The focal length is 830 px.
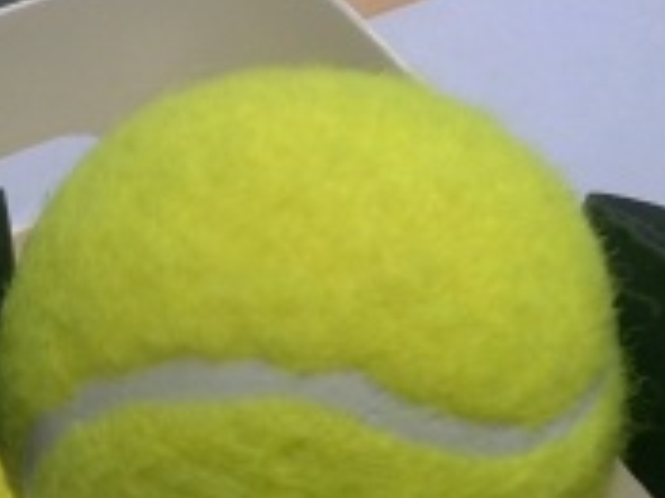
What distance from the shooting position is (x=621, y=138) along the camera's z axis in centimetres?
35.3

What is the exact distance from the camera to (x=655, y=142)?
353mm

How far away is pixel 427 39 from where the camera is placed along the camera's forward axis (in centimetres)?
38.4

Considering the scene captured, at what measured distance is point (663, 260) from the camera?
94 millimetres

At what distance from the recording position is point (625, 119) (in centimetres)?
36.0

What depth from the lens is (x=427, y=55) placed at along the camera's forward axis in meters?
0.377
